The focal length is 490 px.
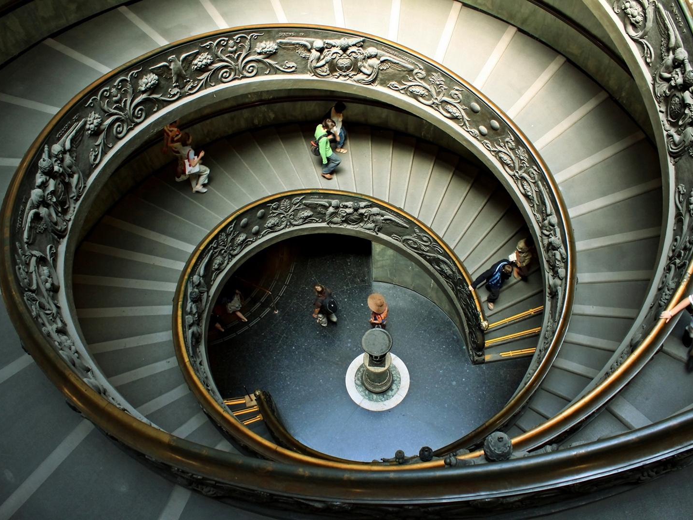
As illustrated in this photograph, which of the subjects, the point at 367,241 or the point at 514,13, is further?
the point at 367,241

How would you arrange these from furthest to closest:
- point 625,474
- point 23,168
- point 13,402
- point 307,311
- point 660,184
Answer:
point 307,311
point 660,184
point 23,168
point 13,402
point 625,474

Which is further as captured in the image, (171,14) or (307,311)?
(307,311)

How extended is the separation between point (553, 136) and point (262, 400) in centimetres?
691

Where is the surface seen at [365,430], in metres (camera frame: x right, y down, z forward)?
(0.40, 3.64, 10.41)

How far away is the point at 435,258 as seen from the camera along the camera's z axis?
433 inches

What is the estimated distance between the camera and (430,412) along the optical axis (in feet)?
34.4

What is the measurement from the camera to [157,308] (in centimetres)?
874

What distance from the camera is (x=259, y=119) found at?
1155 cm

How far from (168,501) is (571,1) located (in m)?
9.35

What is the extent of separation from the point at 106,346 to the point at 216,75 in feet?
16.3

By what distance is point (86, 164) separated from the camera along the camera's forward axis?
7.15 m

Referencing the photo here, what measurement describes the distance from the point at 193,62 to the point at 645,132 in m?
7.63

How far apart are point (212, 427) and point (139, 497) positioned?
340 centimetres

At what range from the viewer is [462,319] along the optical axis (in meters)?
11.3

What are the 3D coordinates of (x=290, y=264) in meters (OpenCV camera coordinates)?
(-1.53, 0.13, 13.53)

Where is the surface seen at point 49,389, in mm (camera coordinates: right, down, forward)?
(-2762, 1202, 4594)

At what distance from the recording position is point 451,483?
10.4ft

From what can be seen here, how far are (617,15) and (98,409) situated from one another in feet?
25.0

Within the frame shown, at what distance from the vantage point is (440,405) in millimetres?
10594

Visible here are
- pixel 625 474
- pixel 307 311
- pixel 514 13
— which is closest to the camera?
pixel 625 474

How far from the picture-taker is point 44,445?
13.9 feet

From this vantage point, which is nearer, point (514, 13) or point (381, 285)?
point (514, 13)
